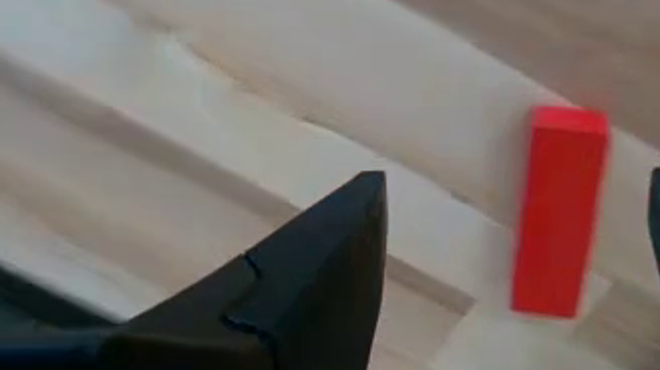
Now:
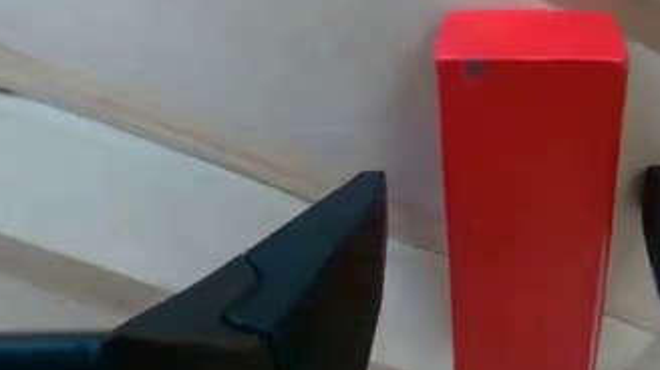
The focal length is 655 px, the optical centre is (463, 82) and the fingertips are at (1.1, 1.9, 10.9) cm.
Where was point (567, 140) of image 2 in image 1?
[583, 167]
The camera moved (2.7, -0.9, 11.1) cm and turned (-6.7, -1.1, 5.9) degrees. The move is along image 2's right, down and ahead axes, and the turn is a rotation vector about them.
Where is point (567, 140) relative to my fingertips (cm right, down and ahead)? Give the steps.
In image 1: (583, 167)
Lens distortion: small
Without the rotation = (583, 167) rotated by (6.7, 1.1, -5.9) degrees = (599, 77)
Shift in y = 77 - 140 = -63 px
Pixels from centre = 77 - 82 = -5 px
Depth = (focal length * move down - pixels from centre * move ahead) / shift = (655 * (-0.9) - (-5) * 11.1) / (-63) = (-589.5 - (-55.5)) / (-63) = -534 / (-63) = 8.5 cm
Right of the camera = (x - centre x) * depth / focal length = (567 - 463) * 8.5 / 655 = 1.3 cm
Down from the camera = (y - centre y) * depth / focal length = (140 - 82) * 8.5 / 655 = 0.8 cm
From the fingertips = (right, down, depth) - fingertips = (1.3, 0.8, 8.5) - (1.1, 1.9, 10.9) = (0.2, -1.1, -2.4) cm
Would closing now pinch that exact spot? no
